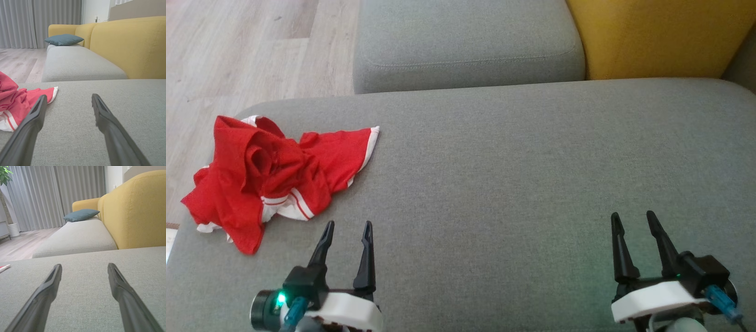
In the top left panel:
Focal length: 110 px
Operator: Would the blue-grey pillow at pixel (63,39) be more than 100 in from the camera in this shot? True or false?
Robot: false
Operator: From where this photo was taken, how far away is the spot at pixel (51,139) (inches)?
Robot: 8.8 in
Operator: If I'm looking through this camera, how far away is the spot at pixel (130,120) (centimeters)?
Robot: 29.2 cm
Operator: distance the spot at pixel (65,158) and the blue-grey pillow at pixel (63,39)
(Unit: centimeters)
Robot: 169.0 cm
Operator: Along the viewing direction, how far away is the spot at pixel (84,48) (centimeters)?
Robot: 154.6 cm
